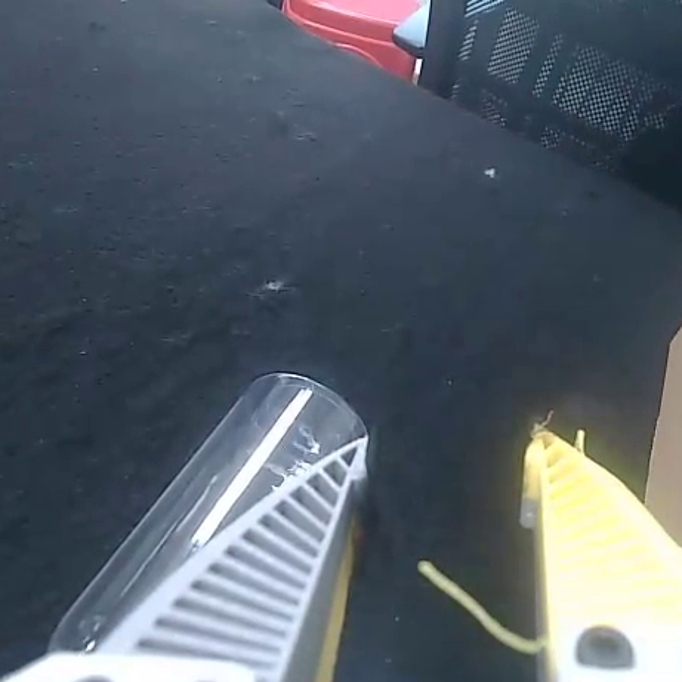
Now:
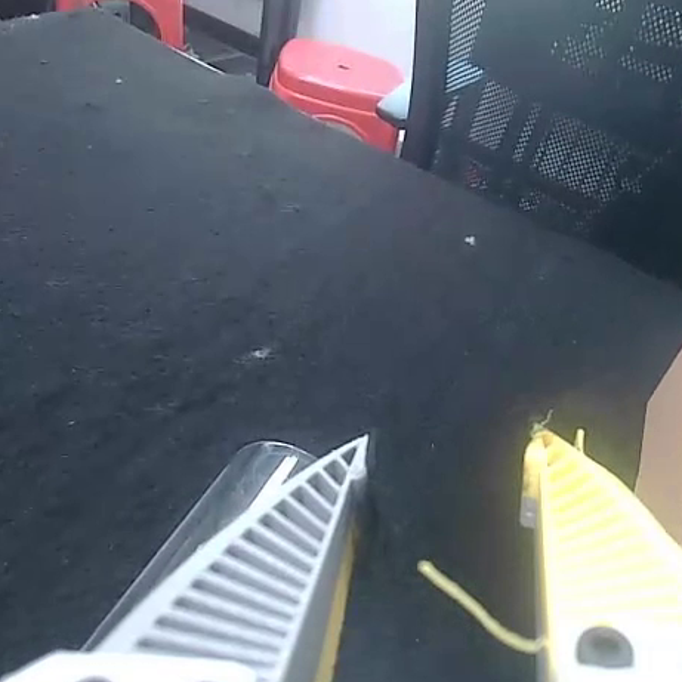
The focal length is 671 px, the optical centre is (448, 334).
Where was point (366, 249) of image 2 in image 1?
[382, 181]
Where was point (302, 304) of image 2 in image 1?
[316, 236]
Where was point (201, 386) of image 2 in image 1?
[215, 318]
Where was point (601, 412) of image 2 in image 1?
[622, 352]
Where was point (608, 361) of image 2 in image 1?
[630, 301]
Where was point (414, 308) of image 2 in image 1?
[432, 243]
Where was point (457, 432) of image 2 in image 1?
[475, 370]
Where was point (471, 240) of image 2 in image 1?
[491, 172]
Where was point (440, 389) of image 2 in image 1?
[457, 326]
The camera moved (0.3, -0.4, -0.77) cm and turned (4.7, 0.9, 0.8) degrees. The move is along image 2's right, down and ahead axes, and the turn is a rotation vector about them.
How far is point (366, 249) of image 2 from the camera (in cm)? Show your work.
Match in image 1: (382, 181)
Lens distortion: small
With the camera's turn undone = (382, 181) rotated by (-4.7, -0.9, -0.8) degrees = (371, 239)
Parallax in y = 239 - 249 = -10 px
Pixels from centre = 239 - 334 = -95 px
Depth = (focal length * move down - pixels from centre * move ahead) / parallax = (671 * (-0.4) - (-95) * (-0.77)) / (-10) = (-268.4 - 73.15) / (-10) = -341.55 / (-10) = 34.2 cm
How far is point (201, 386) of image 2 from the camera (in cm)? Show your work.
Match in image 1: (215, 318)
Lens distortion: small
With the camera's turn undone = (215, 318) rotated by (-4.7, -0.9, -0.8) degrees = (203, 377)
Parallax in y = 377 - 386 = -9 px, too small to triangulate
Estimated depth ≈ 24.7 cm
